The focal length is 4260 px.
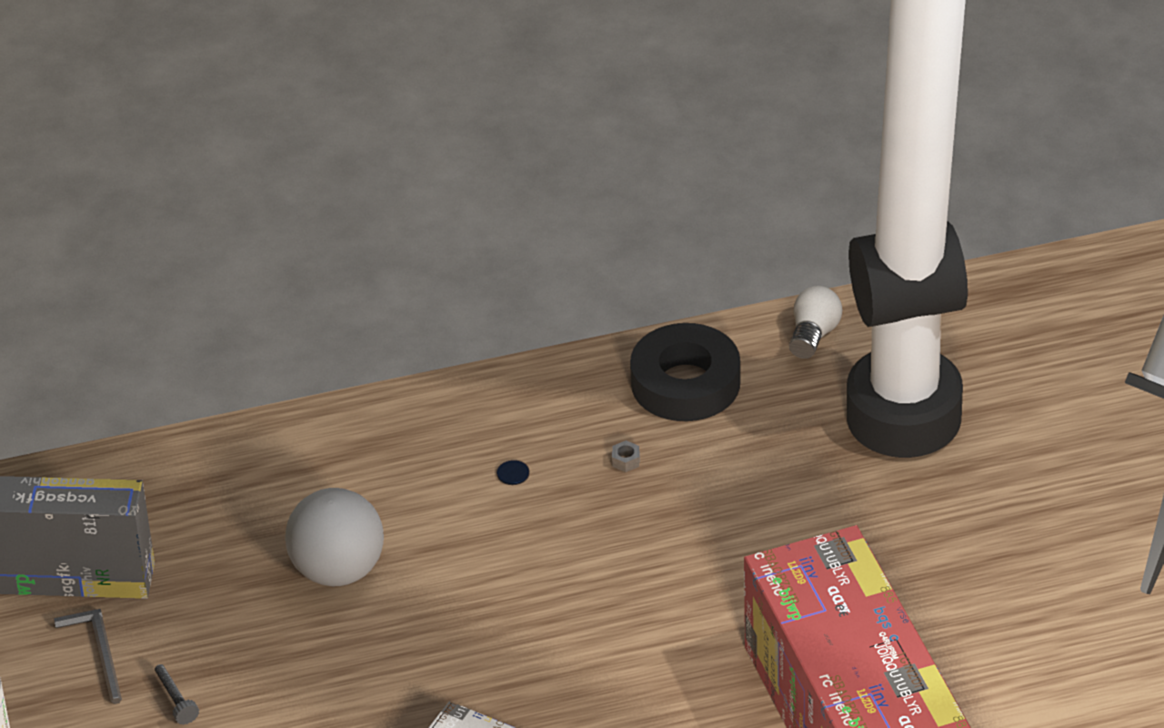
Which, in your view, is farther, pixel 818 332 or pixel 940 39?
pixel 818 332

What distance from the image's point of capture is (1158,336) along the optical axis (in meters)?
2.047

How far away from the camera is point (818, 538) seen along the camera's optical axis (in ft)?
7.796

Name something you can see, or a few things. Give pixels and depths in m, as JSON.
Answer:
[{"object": "ball", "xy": [334, 537], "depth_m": 2.427}, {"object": "bulb", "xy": [814, 319], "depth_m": 2.581}]

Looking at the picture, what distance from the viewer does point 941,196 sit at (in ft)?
7.856

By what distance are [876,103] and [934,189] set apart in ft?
4.457

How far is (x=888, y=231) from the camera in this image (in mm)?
2417

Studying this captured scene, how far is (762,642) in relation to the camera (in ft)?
7.802

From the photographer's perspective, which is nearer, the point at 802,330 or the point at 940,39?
the point at 940,39

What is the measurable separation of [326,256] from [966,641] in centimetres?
129.7

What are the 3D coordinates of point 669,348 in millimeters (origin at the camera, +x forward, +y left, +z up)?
(2577, -53, 10)

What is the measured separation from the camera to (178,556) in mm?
2488

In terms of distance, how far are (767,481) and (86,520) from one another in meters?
0.403

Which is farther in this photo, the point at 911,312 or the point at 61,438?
the point at 61,438

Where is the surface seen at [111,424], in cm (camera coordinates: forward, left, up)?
(347.7, 38.4, -4.9)

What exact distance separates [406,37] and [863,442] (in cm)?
137.8

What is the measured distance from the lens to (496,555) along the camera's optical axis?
97.65 inches

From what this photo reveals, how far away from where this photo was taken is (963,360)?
258.5cm
